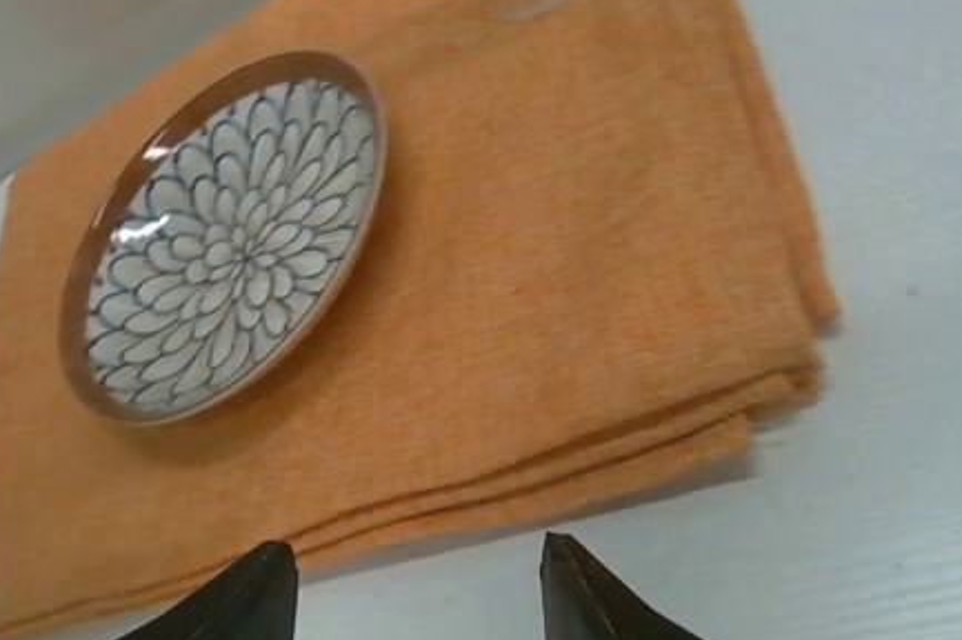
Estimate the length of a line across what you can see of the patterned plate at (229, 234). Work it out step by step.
Physical size ≈ 19.8 cm
Edge pixels: (89, 399), (363, 78)
Size in the image = √((363 - 89)² + (399 - 78)²) = 422 px
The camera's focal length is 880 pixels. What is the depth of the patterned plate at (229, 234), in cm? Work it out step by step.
Depth = focal length × physical size / size in the image = 880 × 19.8 / 422 = 41.3 cm
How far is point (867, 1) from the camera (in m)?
0.324
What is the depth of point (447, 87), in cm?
41.4
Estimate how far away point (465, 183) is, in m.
0.379
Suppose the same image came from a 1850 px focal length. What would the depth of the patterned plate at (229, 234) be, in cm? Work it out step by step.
Depth = focal length × physical size / size in the image = 1850 × 19.8 / 422 = 86.8 cm
